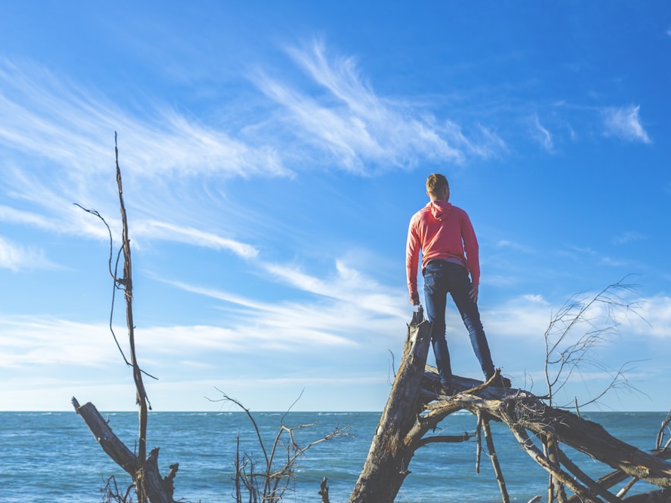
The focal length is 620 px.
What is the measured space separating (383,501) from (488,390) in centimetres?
112

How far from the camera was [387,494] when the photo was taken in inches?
177

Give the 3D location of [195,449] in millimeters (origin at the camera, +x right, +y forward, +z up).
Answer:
(-6626, 29557, -9424)

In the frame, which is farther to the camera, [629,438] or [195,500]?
[629,438]

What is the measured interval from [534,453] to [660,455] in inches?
43.0

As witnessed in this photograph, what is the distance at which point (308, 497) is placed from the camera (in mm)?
15963

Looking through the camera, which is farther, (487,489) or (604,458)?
(487,489)

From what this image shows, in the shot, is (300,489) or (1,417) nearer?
(300,489)

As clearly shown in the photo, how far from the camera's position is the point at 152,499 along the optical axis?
328cm

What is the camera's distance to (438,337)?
4615 millimetres

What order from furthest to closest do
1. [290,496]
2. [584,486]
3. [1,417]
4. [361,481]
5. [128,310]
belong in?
[1,417] → [290,496] → [361,481] → [584,486] → [128,310]

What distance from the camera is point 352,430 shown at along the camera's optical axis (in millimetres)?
44728

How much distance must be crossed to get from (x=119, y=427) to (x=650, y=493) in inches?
1927

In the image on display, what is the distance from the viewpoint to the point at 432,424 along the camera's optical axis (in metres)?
4.45

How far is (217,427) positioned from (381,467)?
46795 millimetres

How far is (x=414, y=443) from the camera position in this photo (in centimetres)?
448

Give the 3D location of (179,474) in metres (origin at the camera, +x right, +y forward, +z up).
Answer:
(-5.24, 20.90, -7.50)

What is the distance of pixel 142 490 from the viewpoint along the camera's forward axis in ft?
8.92

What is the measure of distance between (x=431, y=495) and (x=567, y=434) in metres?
14.4

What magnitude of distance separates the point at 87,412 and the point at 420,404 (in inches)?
92.5

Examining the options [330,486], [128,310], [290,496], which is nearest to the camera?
[128,310]

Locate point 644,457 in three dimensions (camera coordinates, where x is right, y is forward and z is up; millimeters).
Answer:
(1788, 3627, -1194)

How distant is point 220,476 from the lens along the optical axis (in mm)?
20564
